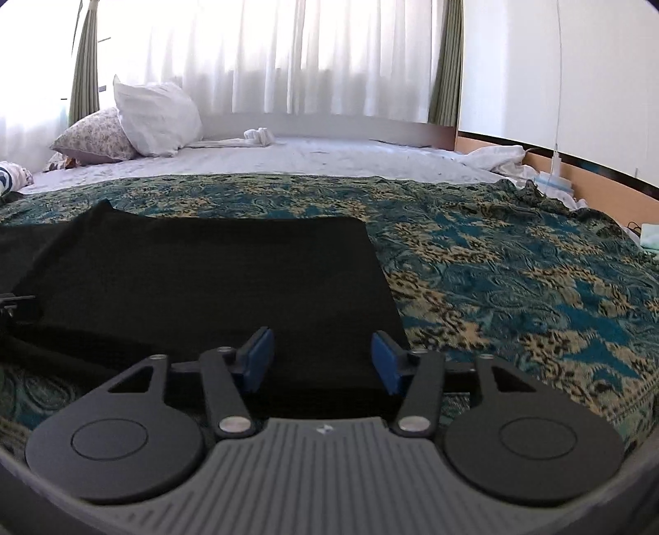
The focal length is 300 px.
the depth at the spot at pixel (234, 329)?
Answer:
The estimated depth of the spot at pixel (234, 329) from the camera is 15.6 cm.
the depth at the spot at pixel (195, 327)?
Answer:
The estimated depth of the spot at pixel (195, 327) from the camera is 15.4 cm.
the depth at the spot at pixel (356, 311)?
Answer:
The estimated depth of the spot at pixel (356, 311) from the camera is 17.1 cm.
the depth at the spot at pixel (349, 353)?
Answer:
The estimated depth of the spot at pixel (349, 353) from the camera is 14.2 cm.
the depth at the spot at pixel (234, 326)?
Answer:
The estimated depth of the spot at pixel (234, 326) from the camera is 15.8 cm.
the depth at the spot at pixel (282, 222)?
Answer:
The estimated depth of the spot at pixel (282, 222) from the camera is 29.6 cm.
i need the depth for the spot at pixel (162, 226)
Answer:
The distance from the camera to the spot at pixel (162, 226) is 28.1 cm.
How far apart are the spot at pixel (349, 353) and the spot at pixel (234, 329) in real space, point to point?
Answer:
In the real scene, the spot at pixel (349, 353) and the spot at pixel (234, 329) are separated by 6.2 cm, point to point.
